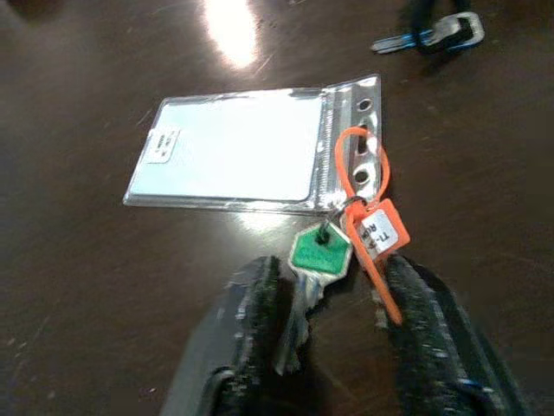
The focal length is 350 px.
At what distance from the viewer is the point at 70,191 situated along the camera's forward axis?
0.523ft

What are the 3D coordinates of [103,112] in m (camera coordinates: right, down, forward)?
(-0.091, -0.049, 0.181)

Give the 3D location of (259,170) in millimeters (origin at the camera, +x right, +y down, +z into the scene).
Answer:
(-8, -15, 141)

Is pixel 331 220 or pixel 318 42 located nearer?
pixel 331 220

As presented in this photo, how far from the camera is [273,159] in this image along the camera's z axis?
0.463 feet

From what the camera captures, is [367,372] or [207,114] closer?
[367,372]

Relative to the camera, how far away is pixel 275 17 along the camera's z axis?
7.27 inches

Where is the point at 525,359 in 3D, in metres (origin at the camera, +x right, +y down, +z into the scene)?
(0.066, 0.041, 0.094)

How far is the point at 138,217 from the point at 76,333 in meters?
0.048

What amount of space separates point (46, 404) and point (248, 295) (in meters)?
0.087

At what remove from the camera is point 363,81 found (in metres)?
0.148

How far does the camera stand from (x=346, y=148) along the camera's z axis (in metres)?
0.133

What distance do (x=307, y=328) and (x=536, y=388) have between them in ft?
0.201

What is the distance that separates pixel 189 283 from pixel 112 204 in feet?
0.180

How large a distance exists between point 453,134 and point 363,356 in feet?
0.275

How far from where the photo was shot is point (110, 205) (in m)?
0.151

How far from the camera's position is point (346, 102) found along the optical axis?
0.144 m

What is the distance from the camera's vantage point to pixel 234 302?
8.6 centimetres

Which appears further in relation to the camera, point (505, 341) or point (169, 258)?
point (169, 258)

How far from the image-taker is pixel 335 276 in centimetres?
10.9

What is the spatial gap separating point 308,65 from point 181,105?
2.51 inches
